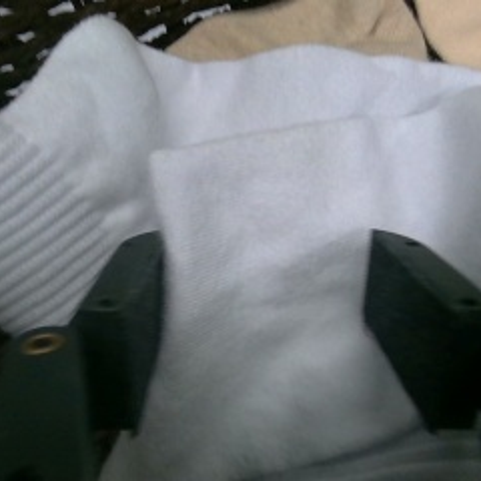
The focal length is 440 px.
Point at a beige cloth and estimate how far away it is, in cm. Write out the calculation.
Location: (365, 25)
Edges: (191, 31), (419, 29)
Span in pixels = √((419 - 191)² + (31 - 29)²) = 228 px
True span ≈ 7.8 cm
Distance = focal length × true span / span in pixels = 440 × 7.8 / 228 = 15.1 cm
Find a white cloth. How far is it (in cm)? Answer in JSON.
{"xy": [363, 143], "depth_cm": 10.0}
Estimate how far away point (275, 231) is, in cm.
9.4
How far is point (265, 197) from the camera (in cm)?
9.4
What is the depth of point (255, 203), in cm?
9.4
